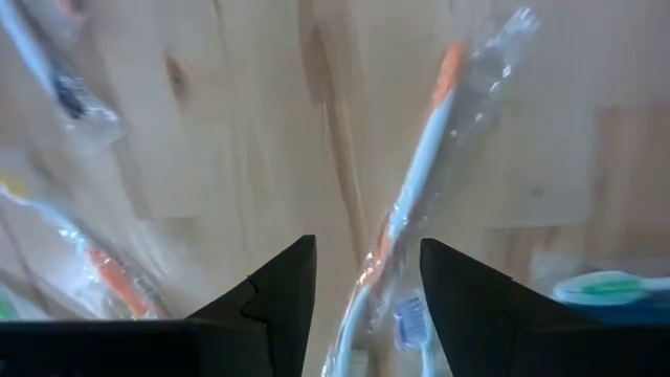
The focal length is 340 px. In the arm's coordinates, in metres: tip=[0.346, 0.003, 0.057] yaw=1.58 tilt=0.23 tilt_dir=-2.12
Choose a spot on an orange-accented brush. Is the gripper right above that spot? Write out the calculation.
Orange-accented brush: at (419, 178)
Going straight down, the gripper lands at: (380, 210)
Offset right in the image: about 0.016 m
Offset up in the image: about 0.015 m
Image right, in the arm's axes = (cos(yaw), sin(yaw)) = (cos(1.58), sin(1.58)) = (-0.009, 1.000)
Image up, in the arm's axes = (-sin(yaw), cos(yaw)) = (-1.000, -0.009)
Move = offset right * image right + offset up * image up = 0.016 * (-0.009, 1.000) + 0.015 * (-1.000, -0.009) = (-0.015, 0.016) m
Goal = tip + move = (0.346, 0.003) + (-0.015, 0.016) = (0.331, 0.019) m
Length of the move = sqrt((-0.015)^2 + 0.016^2) = 0.022 m
Lined up (within 0.02 m)? 0.022 >= 0.02, so no
